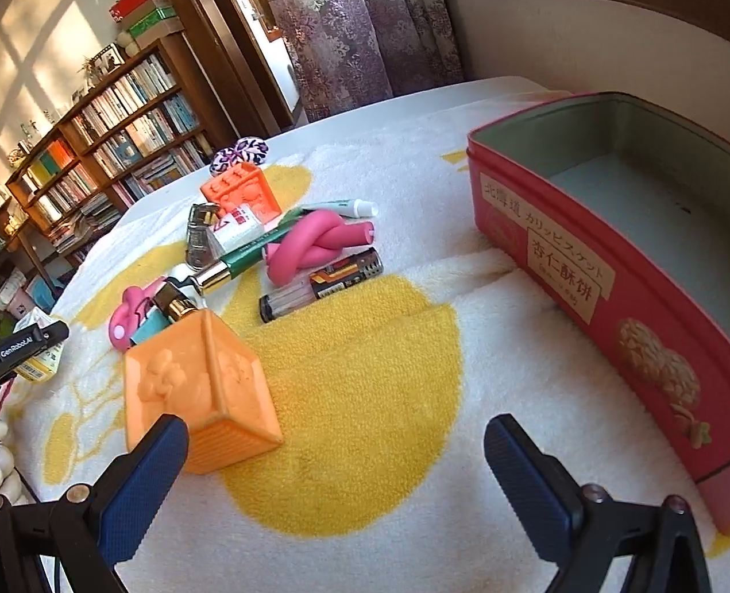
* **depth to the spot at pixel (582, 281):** 13.4 centimeters
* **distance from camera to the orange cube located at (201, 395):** 12.1 centimeters
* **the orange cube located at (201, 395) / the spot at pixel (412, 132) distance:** 35.1 centimeters
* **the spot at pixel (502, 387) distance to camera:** 14.4 centimeters
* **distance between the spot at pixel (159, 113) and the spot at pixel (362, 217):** 171.8 centimeters
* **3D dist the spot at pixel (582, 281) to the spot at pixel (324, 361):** 12.8 centimeters
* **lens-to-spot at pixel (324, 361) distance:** 17.1 centimeters
